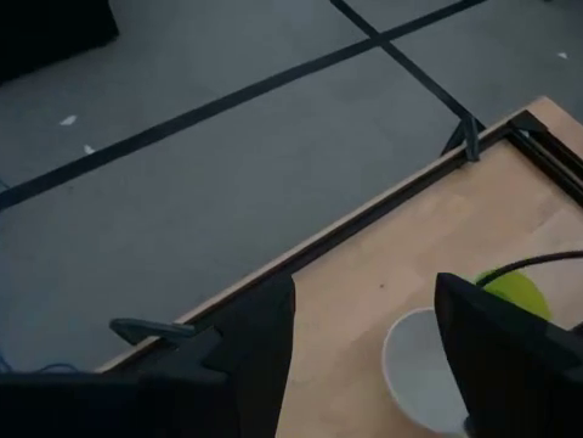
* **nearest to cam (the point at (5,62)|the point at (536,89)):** The point at (5,62)
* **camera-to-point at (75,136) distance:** 1.6 meters
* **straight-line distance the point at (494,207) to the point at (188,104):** 1.4 meters
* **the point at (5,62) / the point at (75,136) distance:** 0.4 meters
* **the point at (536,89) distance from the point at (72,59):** 2.2 meters
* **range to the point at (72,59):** 1.8 meters
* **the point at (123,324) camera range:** 0.5 meters
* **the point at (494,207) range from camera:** 0.7 meters
